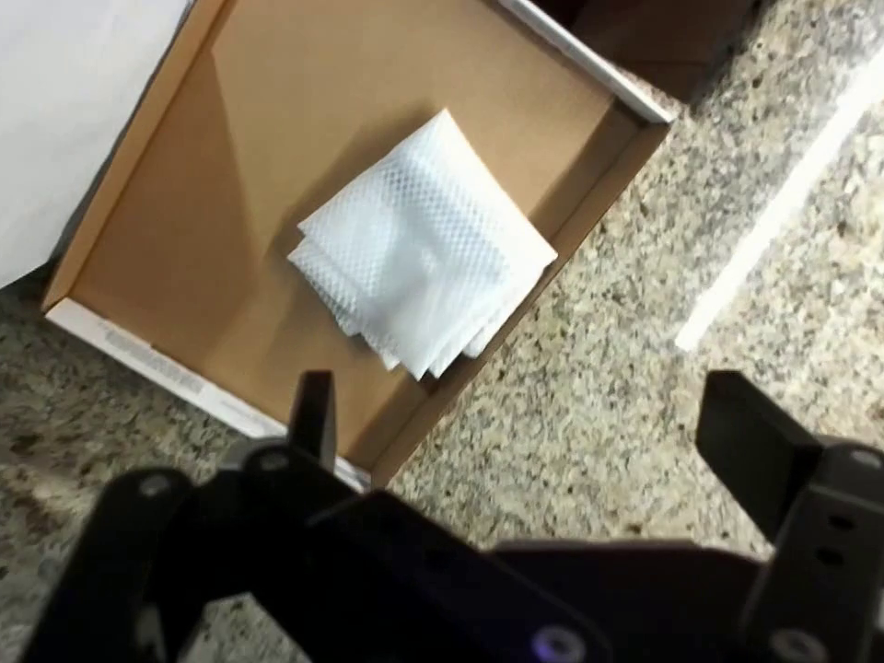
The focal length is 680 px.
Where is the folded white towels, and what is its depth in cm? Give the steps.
Location: (430, 249)
Opposite edges: (339, 325), (507, 195)
Size in the image = √((507 − 339)² + (325 − 195)²) = 212 px
Physical size ≈ 17.4 cm
Depth = focal length × physical size / size in the image = 680 × 17.4 / 212 = 55.8 cm
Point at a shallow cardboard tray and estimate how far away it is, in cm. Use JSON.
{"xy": [172, 185], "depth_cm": 54.2}
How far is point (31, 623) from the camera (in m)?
0.555
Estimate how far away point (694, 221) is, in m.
0.556
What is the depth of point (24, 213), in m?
0.415
